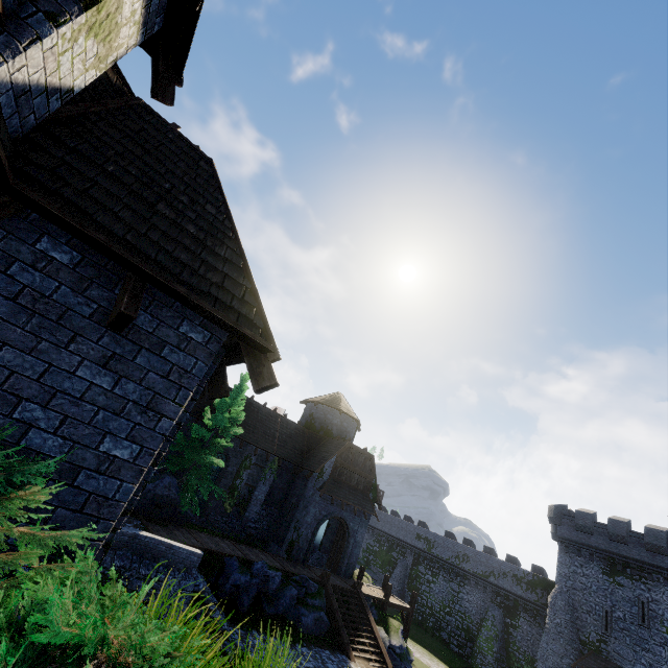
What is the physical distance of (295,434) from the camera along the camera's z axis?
1138 inches

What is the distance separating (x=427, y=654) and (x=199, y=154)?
42549 millimetres

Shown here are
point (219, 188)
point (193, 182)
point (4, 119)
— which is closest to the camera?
point (4, 119)

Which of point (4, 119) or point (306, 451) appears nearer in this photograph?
point (4, 119)

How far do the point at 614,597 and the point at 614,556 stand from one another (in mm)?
3082

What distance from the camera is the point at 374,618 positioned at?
22.5 meters

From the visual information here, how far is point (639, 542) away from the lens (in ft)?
94.3

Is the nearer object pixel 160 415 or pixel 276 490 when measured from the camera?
pixel 160 415

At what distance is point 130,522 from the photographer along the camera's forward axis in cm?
1650

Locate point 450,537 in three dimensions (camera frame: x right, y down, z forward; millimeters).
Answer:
(16692, 29118, 47906)

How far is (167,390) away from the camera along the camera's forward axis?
3.93m

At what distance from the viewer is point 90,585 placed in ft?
8.71

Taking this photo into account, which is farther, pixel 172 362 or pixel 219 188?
pixel 219 188

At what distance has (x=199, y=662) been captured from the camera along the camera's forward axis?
2367 mm

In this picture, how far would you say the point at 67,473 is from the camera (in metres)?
3.31

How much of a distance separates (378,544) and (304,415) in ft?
107

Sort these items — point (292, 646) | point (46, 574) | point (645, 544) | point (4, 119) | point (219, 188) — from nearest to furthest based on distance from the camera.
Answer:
1. point (46, 574)
2. point (4, 119)
3. point (219, 188)
4. point (292, 646)
5. point (645, 544)

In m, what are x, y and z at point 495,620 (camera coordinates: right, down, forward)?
(17.03, 30.26, 35.28)

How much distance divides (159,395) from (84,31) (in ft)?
11.9

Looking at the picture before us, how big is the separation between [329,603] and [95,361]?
23129 mm

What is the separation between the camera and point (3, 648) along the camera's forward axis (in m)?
1.60

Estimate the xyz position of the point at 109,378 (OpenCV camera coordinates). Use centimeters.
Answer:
(-244, 48, 362)

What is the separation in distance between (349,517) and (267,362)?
26316 millimetres
